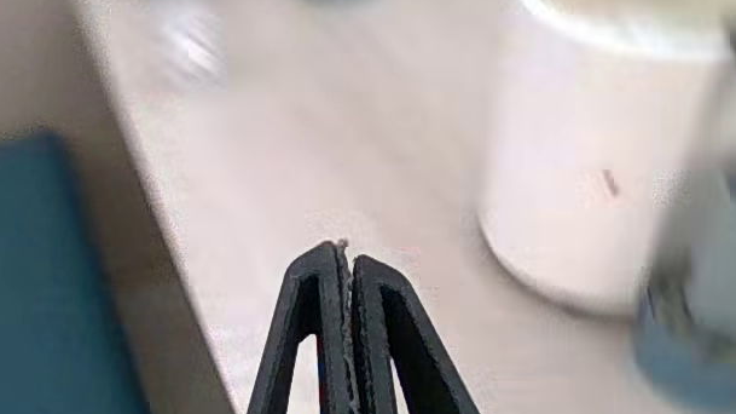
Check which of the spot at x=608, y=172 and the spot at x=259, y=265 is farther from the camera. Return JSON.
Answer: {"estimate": "spot at x=259, y=265"}
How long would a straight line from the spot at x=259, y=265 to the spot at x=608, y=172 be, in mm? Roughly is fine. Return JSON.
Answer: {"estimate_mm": 313}
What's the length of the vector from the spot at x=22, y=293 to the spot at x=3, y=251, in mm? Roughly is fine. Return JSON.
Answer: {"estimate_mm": 120}
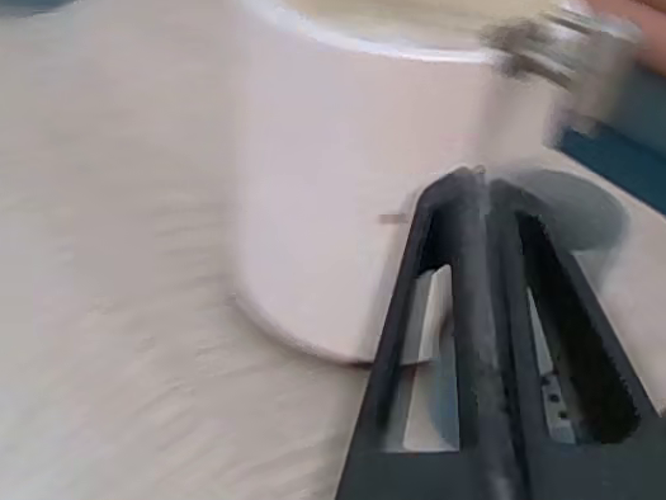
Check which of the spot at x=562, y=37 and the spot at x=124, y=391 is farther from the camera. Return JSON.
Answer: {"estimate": "spot at x=124, y=391"}
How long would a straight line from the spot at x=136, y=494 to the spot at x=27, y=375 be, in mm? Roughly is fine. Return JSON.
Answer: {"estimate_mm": 125}
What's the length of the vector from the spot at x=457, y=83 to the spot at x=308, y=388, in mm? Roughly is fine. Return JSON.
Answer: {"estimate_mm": 236}
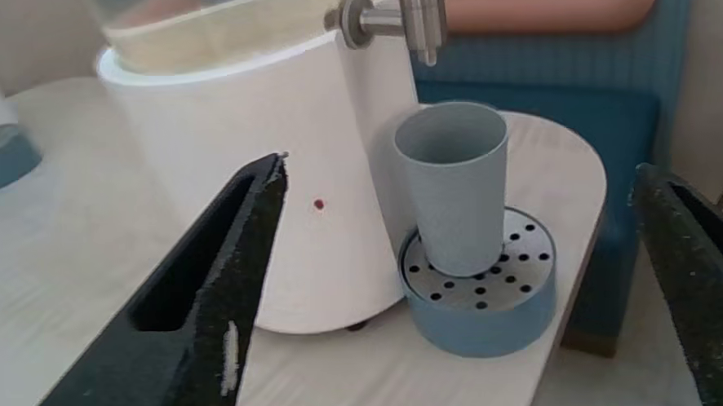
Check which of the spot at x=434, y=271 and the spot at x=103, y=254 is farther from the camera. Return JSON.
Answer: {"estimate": "spot at x=103, y=254"}
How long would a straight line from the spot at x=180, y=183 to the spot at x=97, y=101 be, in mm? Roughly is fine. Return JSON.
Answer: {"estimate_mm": 799}
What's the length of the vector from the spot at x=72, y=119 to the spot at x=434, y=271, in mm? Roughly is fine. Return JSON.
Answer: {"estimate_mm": 863}
